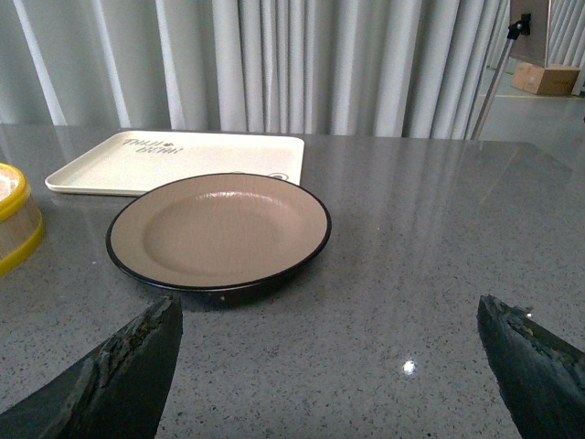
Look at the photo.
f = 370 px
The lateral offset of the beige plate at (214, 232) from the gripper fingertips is 3.7 inches left.
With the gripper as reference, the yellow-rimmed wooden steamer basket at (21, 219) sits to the left.
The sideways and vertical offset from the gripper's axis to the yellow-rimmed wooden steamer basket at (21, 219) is 11.6 inches left and 4.6 inches down.
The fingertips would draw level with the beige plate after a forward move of 10.4 inches.
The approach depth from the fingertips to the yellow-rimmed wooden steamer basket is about 10.0 inches.
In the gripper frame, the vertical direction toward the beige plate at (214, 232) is down.
